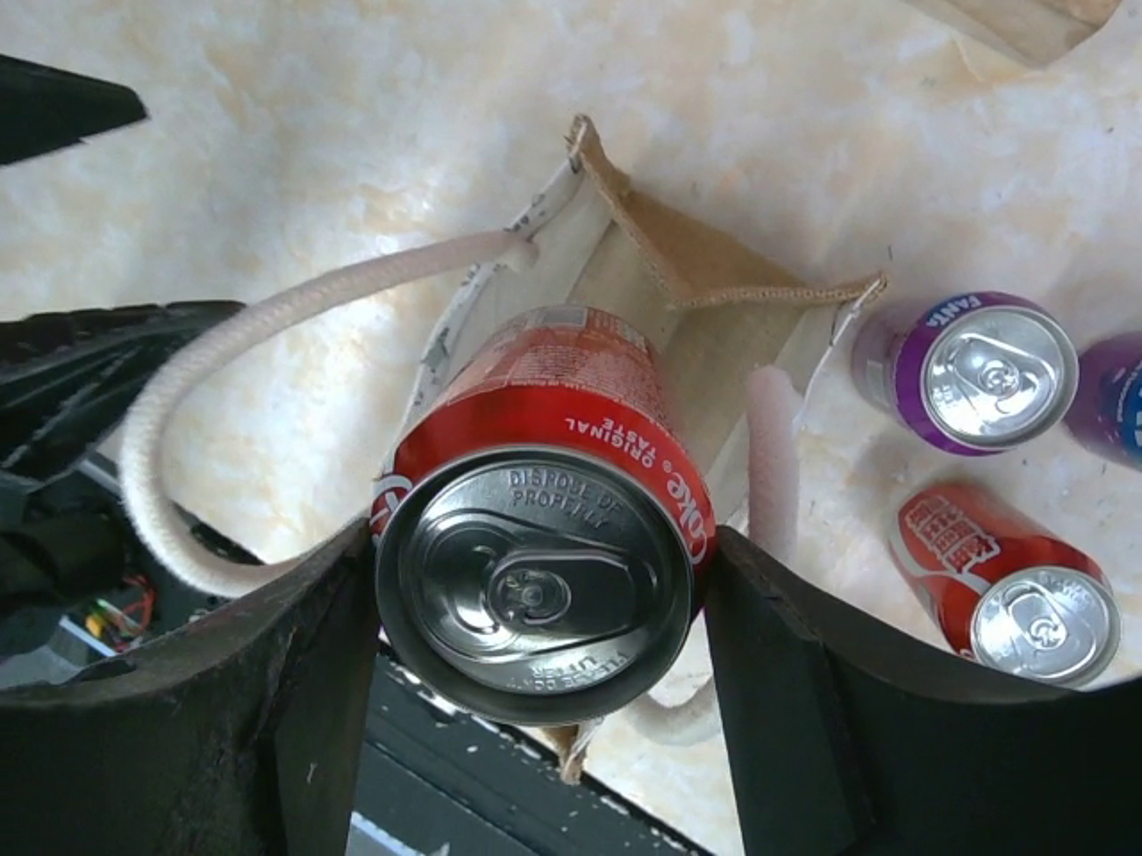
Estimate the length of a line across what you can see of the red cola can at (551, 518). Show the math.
Real span ≈ 5.7 cm
Opposite edges: (377, 583), (693, 465)
Span in pixels = √((693 − 377)² + (583 − 465)²) = 337 px
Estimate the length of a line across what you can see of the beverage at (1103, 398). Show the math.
Real span ≈ 5.6 cm
Opposite edges: (1103, 341), (1103, 455)
Span in pixels = 455 − 341 = 114 px
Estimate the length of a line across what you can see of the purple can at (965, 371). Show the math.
Real span ≈ 6.1 cm
Opposite edges: (954, 297), (978, 455)
Span in pixels = √((978 − 954)² + (455 − 297)²) = 160 px
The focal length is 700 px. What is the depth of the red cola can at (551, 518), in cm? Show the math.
Distance from the camera = focal length × real span ÷ span in pixels = 700 × 5.7 ÷ 337 = 11.8 cm
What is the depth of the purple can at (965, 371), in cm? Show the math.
Distance from the camera = focal length × real span ÷ span in pixels = 700 × 6.1 ÷ 160 = 26.7 cm
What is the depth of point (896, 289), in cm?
36.1
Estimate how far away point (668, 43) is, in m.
0.359
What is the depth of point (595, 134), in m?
0.247
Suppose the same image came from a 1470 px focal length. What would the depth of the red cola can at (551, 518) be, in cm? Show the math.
Distance from the camera = focal length × real span ÷ span in pixels = 1470 × 5.7 ÷ 337 = 24.9 cm
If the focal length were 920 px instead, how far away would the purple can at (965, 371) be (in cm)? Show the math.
Distance from the camera = focal length × real span ÷ span in pixels = 920 × 6.1 ÷ 160 = 35.1 cm
